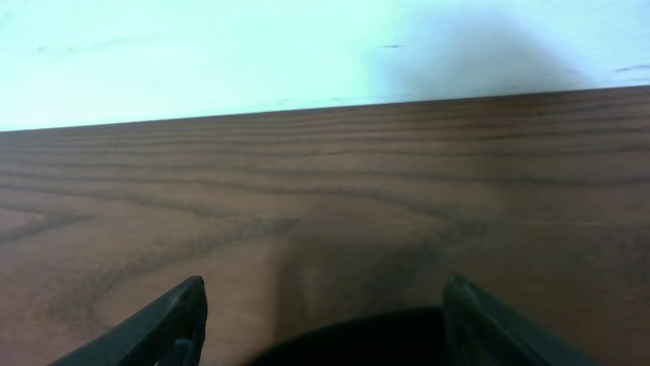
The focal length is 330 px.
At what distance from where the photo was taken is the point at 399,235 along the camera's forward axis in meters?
0.131

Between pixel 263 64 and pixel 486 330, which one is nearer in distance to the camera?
pixel 486 330

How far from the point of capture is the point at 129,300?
142 mm

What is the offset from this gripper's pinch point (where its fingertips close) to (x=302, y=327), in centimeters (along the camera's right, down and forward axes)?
(-0.7, 1.9, 2.6)

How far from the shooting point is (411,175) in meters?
0.143

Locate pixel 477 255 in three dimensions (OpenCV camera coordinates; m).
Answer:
(0.057, 0.027, 0.120)

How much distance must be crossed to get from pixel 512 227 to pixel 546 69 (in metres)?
0.071

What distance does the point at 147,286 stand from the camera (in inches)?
5.66

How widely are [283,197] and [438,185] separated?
0.222 ft

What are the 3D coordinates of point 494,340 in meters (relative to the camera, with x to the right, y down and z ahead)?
(0.034, 0.031, 0.064)

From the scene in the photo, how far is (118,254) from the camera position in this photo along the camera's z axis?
0.512 ft

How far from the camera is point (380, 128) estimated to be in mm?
159

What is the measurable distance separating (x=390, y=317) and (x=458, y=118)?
94 mm

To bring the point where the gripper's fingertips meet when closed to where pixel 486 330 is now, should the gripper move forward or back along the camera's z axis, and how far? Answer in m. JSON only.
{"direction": "back", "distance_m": 0.028}

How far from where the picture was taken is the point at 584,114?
0.139 metres

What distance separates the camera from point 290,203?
0.149 meters

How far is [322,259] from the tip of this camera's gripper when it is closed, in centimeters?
3.8

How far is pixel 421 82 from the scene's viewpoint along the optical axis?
153 mm

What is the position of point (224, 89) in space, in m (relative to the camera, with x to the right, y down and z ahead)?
(-0.050, -0.048, 0.171)

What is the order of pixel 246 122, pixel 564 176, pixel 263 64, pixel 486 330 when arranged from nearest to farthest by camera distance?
pixel 486 330
pixel 564 176
pixel 263 64
pixel 246 122

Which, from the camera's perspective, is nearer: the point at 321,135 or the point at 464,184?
the point at 464,184

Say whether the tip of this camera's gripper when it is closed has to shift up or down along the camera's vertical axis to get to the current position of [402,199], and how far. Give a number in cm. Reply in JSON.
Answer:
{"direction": "up", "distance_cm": 2.7}

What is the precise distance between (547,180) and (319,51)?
0.107m

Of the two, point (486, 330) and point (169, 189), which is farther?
point (169, 189)

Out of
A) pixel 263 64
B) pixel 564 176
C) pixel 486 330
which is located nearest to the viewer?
pixel 486 330

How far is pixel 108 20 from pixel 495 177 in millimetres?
176
